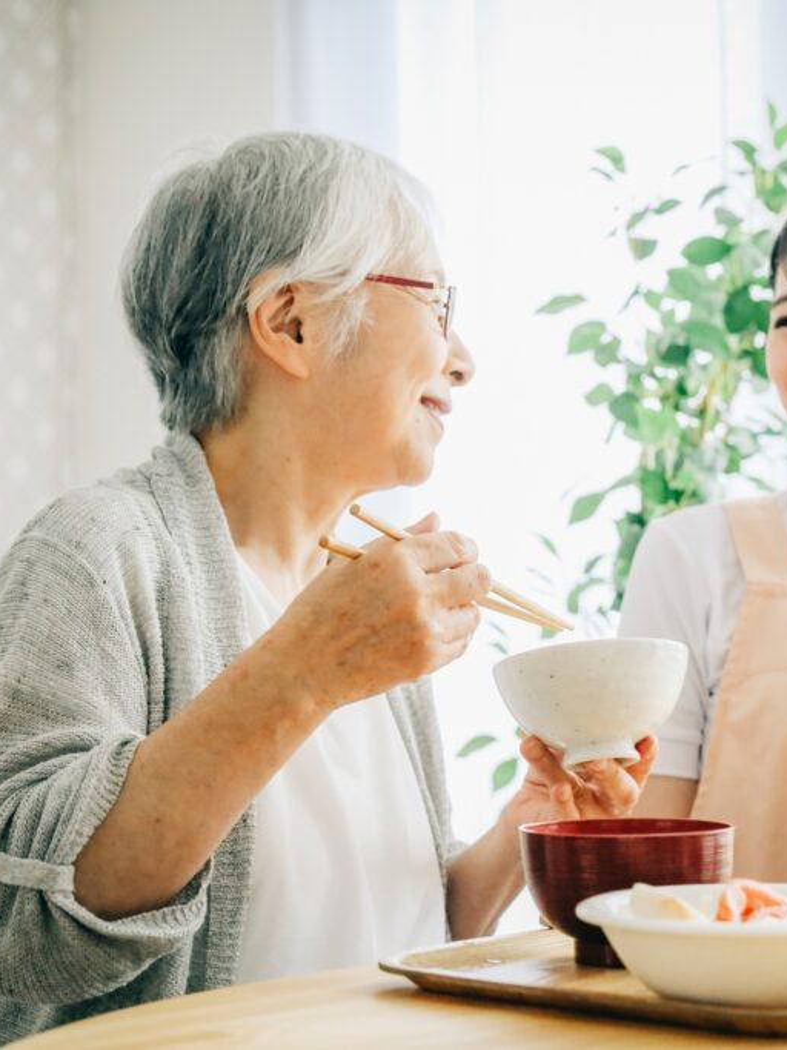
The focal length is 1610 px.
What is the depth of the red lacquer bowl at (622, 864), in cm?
108.1
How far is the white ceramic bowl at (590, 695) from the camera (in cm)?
119.7
